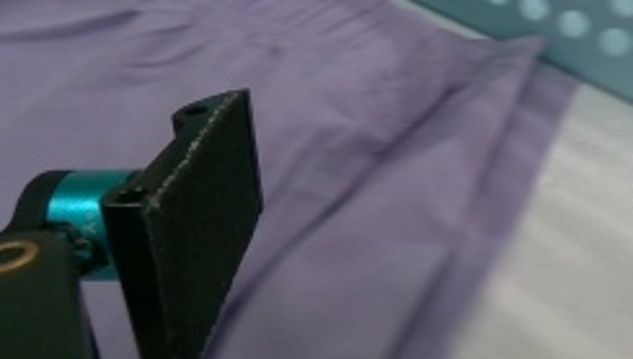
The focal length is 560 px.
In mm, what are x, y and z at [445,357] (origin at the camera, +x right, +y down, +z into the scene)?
(31, 42, 132)

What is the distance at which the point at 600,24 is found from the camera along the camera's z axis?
161 mm

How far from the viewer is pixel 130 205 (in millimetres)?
76

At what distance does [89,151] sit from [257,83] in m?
0.056

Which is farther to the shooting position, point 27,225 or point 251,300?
point 251,300

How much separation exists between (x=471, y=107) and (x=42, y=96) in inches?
5.47

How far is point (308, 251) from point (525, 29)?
110mm

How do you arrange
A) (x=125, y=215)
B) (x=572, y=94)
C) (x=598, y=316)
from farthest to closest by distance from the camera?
1. (x=572, y=94)
2. (x=598, y=316)
3. (x=125, y=215)

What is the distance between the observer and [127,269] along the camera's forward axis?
78 mm

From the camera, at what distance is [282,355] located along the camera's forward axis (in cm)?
13.1

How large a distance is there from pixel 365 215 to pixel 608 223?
0.069 meters

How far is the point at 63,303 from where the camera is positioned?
66 millimetres

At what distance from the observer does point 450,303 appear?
0.139 meters

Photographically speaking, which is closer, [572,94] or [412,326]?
[412,326]

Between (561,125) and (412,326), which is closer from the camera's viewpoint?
(412,326)

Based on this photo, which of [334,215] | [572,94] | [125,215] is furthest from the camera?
[572,94]

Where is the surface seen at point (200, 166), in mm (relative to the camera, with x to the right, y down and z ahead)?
(-17, -2, 89)

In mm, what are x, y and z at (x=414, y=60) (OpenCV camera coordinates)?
(29, -35, 164)

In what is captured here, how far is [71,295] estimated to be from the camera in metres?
0.067

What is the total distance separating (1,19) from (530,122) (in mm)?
189

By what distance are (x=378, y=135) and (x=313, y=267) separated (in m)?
0.042

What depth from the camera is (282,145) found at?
0.506 ft

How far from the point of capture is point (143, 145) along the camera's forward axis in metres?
0.172
